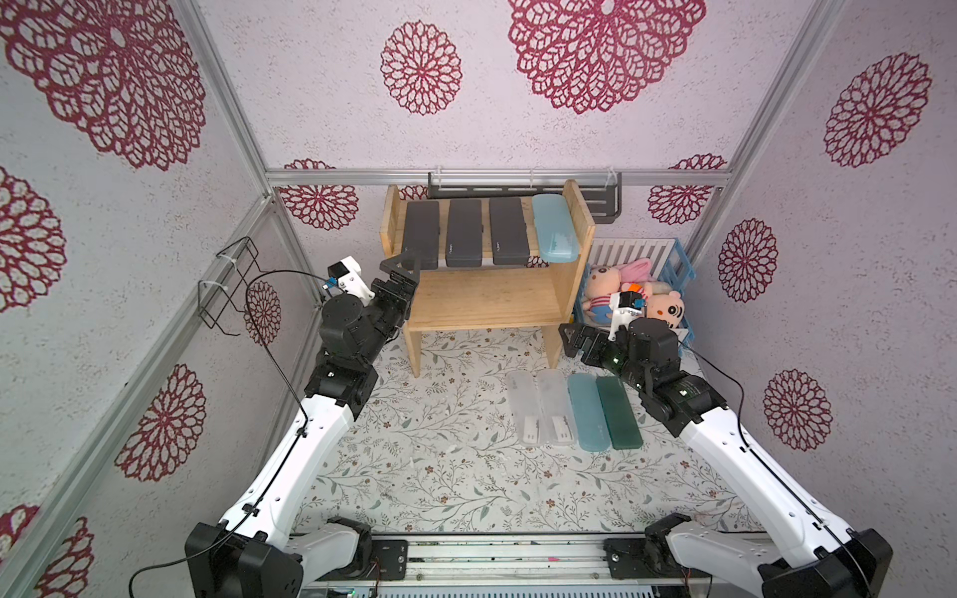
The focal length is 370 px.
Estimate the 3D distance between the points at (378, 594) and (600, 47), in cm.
117.6
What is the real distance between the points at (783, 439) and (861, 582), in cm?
47.6
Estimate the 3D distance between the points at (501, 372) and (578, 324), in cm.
42.2
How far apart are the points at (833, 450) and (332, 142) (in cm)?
125.5
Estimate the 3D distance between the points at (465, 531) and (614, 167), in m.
0.932
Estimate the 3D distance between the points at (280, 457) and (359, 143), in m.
0.761
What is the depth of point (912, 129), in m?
0.579
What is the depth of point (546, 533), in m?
0.794
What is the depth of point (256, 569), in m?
0.371
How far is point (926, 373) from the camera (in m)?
0.564
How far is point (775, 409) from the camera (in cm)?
84.8
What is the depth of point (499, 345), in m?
1.115
